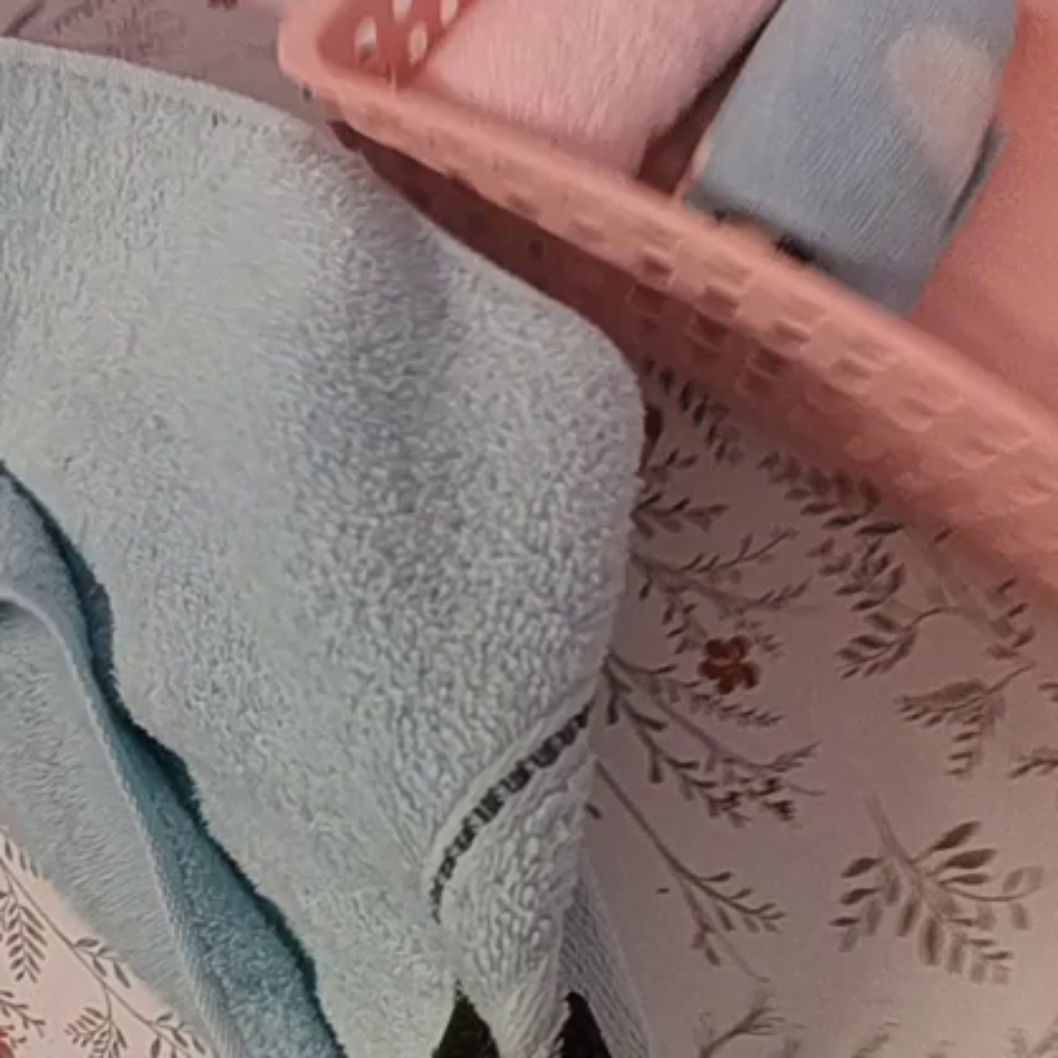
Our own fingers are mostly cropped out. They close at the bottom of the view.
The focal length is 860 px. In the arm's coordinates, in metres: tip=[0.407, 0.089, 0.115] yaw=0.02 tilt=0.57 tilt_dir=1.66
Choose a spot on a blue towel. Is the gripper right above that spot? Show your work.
Blue towel: pixel (852, 140)
Where the gripper would land: (523, 1028)
Error right in the picture ≈ 0.075 m
Error up in the picture ≈ 0.159 m
Picture right, in the arm's axes = (cos(yaw), sin(yaw)) = (cos(0.02), sin(0.02)) = (1.000, 0.020)
Picture up, in the arm's axes = (-sin(yaw), cos(yaw)) = (-0.020, 1.000)
Move = error right * picture right + error up * picture up = 0.075 * (1.000, 0.020) + 0.159 * (-0.020, 1.000) = (0.072, 0.161) m
New position = tip + move = (0.407, 0.089) + (0.072, 0.161) = (0.479, 0.250) m
Distance to move = sqrt(0.072^2 + 0.161^2) = 0.176 m
Lined up (within 0.02 m)? 0.176 >= 0.02, so no
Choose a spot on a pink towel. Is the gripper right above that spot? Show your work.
Pink towel: pixel (594, 69)
Where the gripper would land: (523, 1028)
Error right in the picture ≈ 0.017 m
Error up in the picture ≈ 0.172 m
Picture right, in the arm's axes = (cos(yaw), sin(yaw)) = (cos(0.02), sin(0.02)) = (1.000, 0.020)
Picture up, in the arm's axes = (-sin(yaw), cos(yaw)) = (-0.020, 1.000)
Move = error right * picture right + error up * picture up = 0.017 * (1.000, 0.020) + 0.172 * (-0.020, 1.000) = (0.014, 0.172) m
New position = tip + move = (0.407, 0.089) + (0.014, 0.172) = (0.421, 0.261) m
Distance to move = sqrt(0.014^2 + 0.172^2) = 0.173 m
Lined up (within 0.02 m)? 0.173 >= 0.02, so no
